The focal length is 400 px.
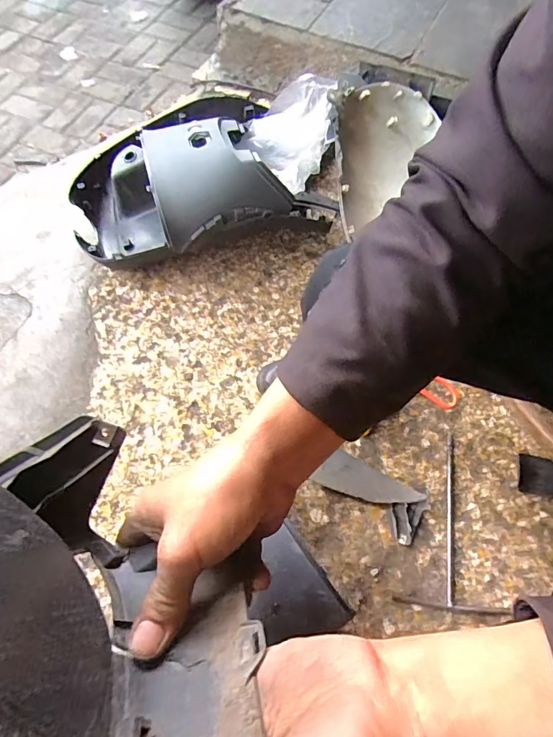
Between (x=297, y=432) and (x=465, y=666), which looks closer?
(x=465, y=666)

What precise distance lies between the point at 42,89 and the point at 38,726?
1887 mm

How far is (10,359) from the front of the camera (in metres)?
0.895

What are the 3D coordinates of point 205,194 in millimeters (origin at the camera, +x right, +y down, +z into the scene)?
(-141, -350, 796)

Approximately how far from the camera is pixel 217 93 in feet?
4.082

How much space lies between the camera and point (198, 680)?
0.217m

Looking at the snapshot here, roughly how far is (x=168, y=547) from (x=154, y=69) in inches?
72.83

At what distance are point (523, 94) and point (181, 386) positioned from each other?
0.741m

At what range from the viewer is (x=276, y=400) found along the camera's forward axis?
25.1 centimetres

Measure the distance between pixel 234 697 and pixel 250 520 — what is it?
0.251ft

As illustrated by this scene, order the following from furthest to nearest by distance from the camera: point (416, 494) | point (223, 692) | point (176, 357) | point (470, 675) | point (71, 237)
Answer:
point (71, 237)
point (176, 357)
point (416, 494)
point (223, 692)
point (470, 675)

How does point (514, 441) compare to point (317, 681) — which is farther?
point (514, 441)

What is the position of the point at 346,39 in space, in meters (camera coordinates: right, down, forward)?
(0.210, -0.978, 1.120)

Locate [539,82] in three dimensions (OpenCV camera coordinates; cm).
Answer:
(12.3, -13.4, 17.2)

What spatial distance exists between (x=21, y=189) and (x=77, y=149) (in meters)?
0.231

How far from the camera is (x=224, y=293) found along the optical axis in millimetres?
911

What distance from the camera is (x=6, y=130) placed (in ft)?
4.421

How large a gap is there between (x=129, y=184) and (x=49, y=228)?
0.974 feet

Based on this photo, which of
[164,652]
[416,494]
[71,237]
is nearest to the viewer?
[164,652]

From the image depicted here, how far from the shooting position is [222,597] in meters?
0.247

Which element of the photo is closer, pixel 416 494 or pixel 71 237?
pixel 416 494

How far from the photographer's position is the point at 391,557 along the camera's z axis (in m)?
0.693

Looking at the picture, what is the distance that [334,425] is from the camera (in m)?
0.256
